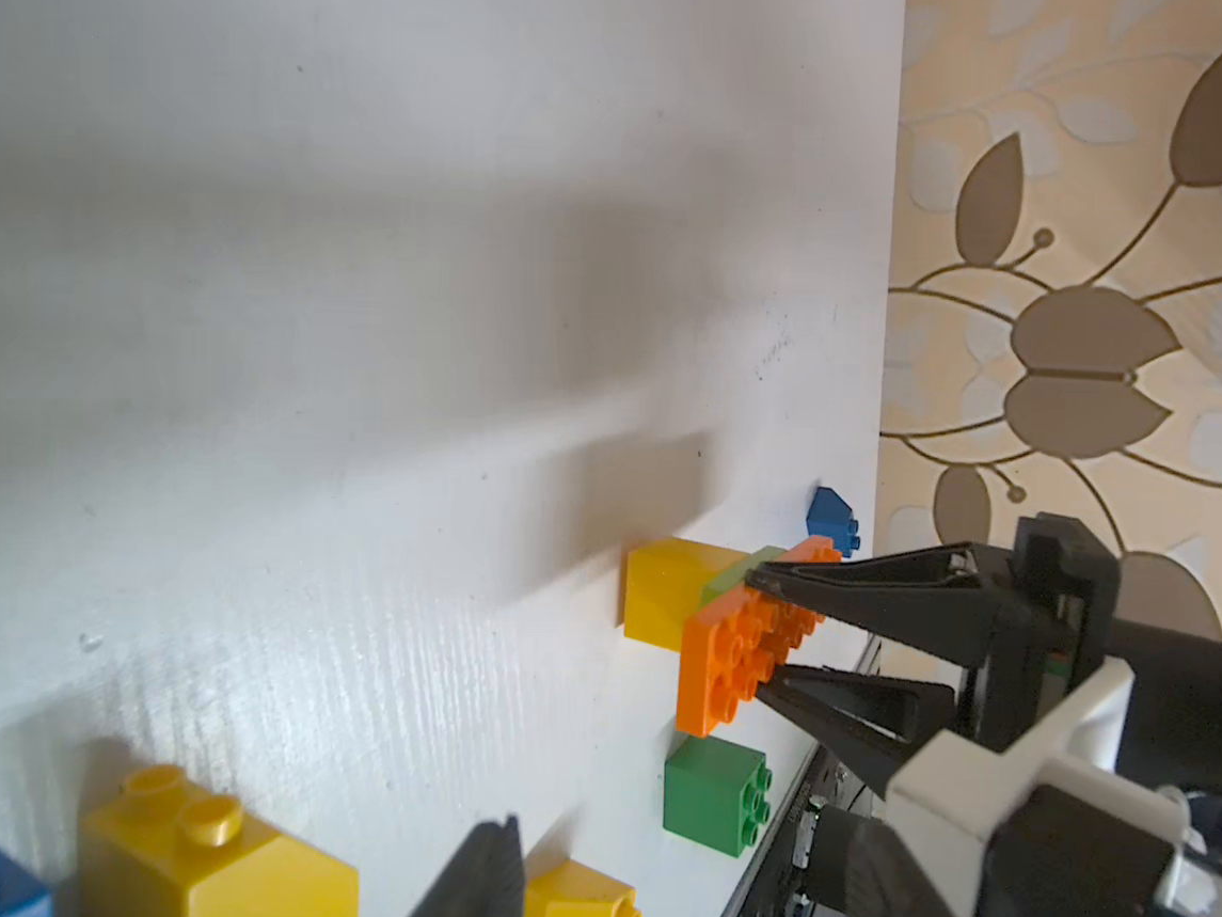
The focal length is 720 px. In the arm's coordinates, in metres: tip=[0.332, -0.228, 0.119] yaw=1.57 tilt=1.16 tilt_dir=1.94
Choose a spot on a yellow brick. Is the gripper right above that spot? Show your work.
Yellow brick: at (208, 913)
Where the gripper would land: (212, 706)
Offset right in the picture ≈ -0.021 m
Offset up in the picture ≈ -0.015 m
Picture right, in the arm's axes = (cos(yaw), sin(yaw)) = (cos(1.57), sin(1.57)) = (0.001, 1.000)
Picture up, in the arm's axes = (-sin(yaw), cos(yaw)) = (-1.000, 0.001)
Move = offset right * picture right + offset up * picture up = -0.021 * (0.001, 1.000) + (-0.015) * (-1.000, 0.001) = (0.015, -0.021) m
Goal = tip + move = (0.332, -0.228) + (0.015, -0.021) = (0.347, -0.249) m
Distance to move = sqrt(0.015^2 + (-0.021)^2) = 0.026 m
Lined up (within 0.02 m)? 0.026 >= 0.02, so no
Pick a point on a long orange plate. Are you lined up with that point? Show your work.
Long orange plate: at (728, 658)
Where the gripper would land: (212, 706)
Offset right in the picture ≈ 0.131 m
Offset up in the picture ≈ -0.030 m (measured in the arm's xy plane; from this camera angle, the point appears above the landing spot)
Picture right, in the arm's axes = (cos(yaw), sin(yaw)) = (cos(1.57), sin(1.57)) = (0.001, 1.000)
Picture up, in the arm's axes = (-sin(yaw), cos(yaw)) = (-1.000, 0.001)
Move = offset right * picture right + offset up * picture up = 0.131 * (0.001, 1.000) + (-0.030) * (-1.000, 0.001) = (0.030, 0.131) m
Goal = tip + move = (0.332, -0.228) + (0.030, 0.131) = (0.362, -0.097) m
Distance to move = sqrt(0.030^2 + 0.131^2) = 0.134 m
Lined up (within 0.02 m)? 0.134 >= 0.02, so no
